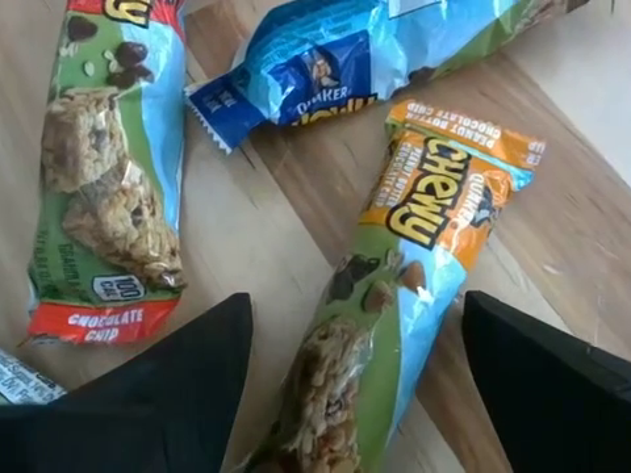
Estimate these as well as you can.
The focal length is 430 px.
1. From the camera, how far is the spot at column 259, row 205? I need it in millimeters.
around 120 millimetres
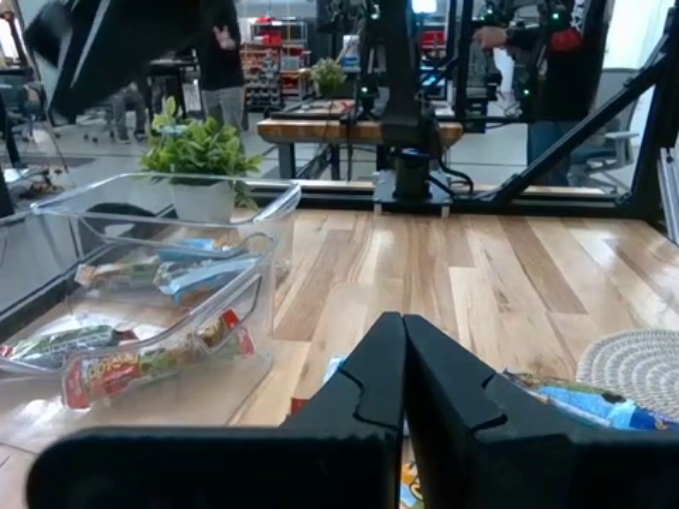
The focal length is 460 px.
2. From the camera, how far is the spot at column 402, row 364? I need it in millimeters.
around 77 millimetres
